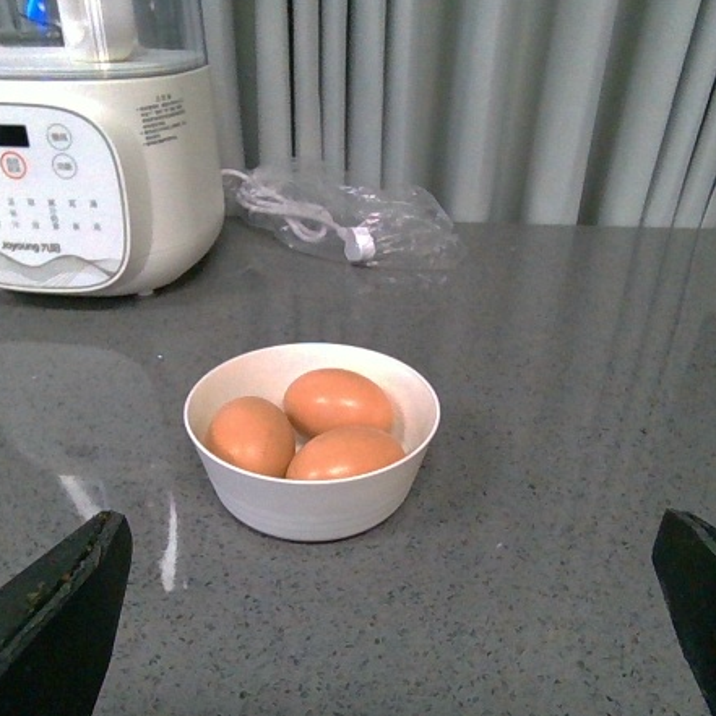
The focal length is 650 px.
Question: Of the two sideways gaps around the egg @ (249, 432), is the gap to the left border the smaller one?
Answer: yes

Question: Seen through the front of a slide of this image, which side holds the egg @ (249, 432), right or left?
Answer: left

